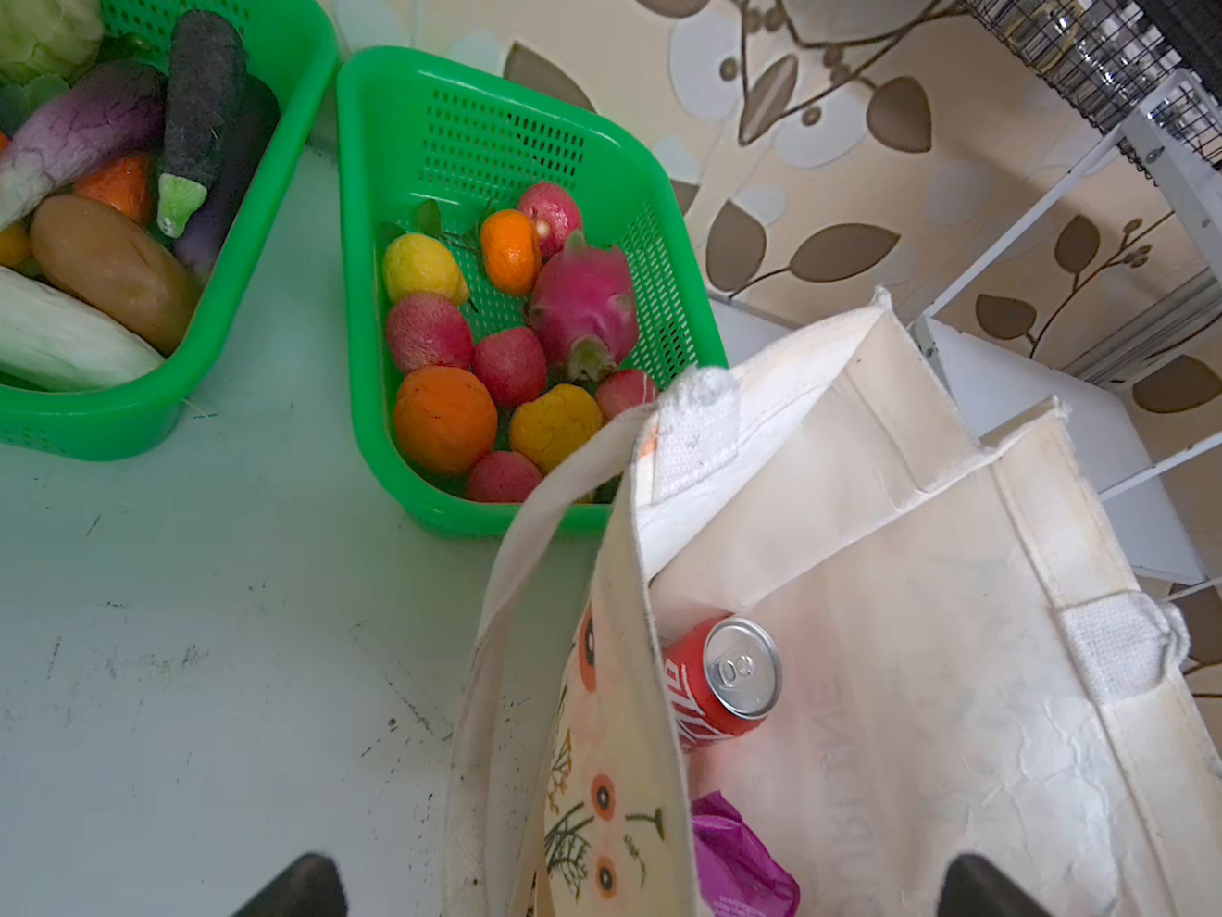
**Suppose you list the objects from nearest to farthest relative to the camera. Is the tote at [982, 717] listed earlier than the dragon fruit at [581, 308]?**
yes

**Splitting the image with a vertical line between the dragon fruit at [581, 308] and the tote at [982, 717], is the dragon fruit at [581, 308] in the right or left part?**
left

**Which way do you tap the tote at [982, 717], left or right in this view, to open the gap between it and the dragon fruit at [581, 308]?**
right

